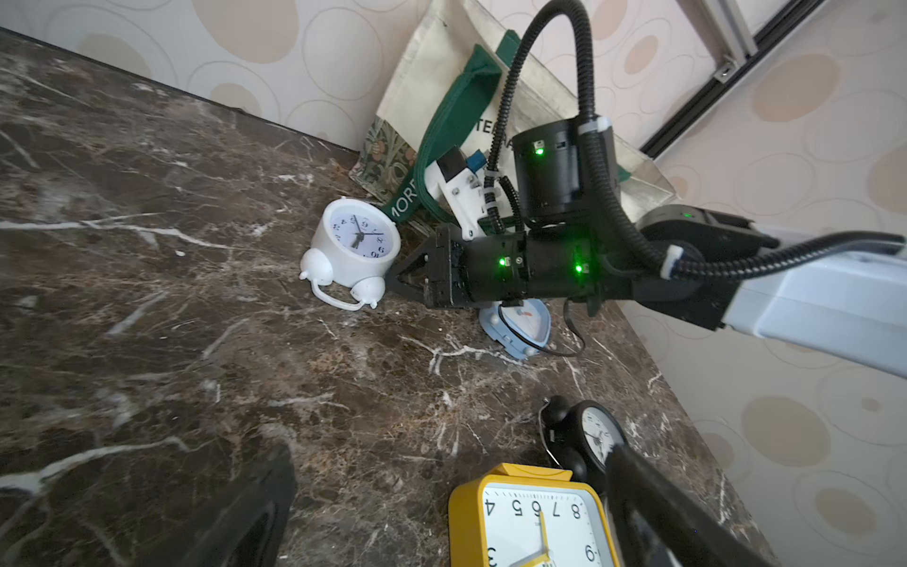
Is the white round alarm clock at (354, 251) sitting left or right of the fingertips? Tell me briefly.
Going by the photo, left.
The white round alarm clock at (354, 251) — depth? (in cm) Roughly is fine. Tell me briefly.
33cm.
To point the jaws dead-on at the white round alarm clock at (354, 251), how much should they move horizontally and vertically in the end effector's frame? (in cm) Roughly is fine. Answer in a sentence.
Move 10cm to the left and 3cm down.
